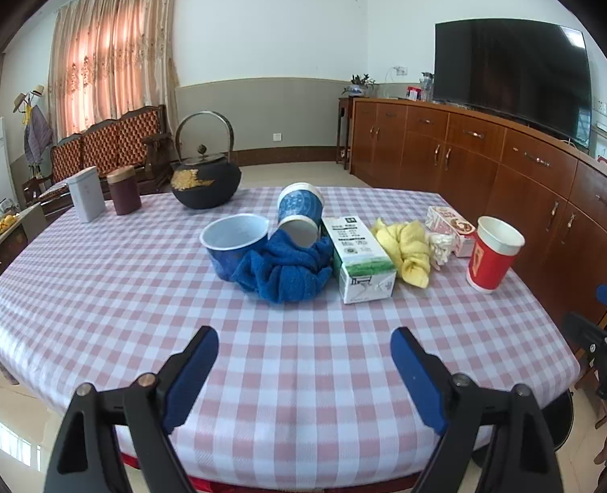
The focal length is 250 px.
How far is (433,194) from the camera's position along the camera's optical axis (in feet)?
1.814

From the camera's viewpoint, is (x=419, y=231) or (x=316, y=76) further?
(x=316, y=76)

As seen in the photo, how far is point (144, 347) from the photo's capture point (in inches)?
7.31

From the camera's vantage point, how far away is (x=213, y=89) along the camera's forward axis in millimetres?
1977

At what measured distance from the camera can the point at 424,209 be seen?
1.521 feet

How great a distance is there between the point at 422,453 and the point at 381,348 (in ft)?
0.334

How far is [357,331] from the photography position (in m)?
0.213

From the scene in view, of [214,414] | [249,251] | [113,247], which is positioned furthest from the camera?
[113,247]

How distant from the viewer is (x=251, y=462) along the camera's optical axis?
0.374ft

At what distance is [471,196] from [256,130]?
211.6cm

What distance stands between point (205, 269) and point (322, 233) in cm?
15.9

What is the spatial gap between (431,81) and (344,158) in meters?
1.207

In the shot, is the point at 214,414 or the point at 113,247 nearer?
the point at 214,414

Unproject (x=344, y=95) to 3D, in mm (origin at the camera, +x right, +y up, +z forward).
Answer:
(448, 1652, 2278)

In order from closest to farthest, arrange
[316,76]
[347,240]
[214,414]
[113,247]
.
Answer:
[214,414] → [347,240] → [113,247] → [316,76]

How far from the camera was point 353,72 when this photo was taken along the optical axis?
7.192ft

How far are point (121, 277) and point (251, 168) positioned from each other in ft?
7.640

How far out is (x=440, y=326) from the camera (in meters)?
0.211

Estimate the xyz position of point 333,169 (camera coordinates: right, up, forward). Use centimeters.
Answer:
(30.3, 78.5, 241.0)

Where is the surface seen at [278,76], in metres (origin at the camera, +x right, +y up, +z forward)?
(-0.246, 1.756, 2.074)

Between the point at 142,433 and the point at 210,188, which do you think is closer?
the point at 142,433

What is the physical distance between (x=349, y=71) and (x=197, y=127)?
5.685ft

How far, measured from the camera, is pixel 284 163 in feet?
8.458
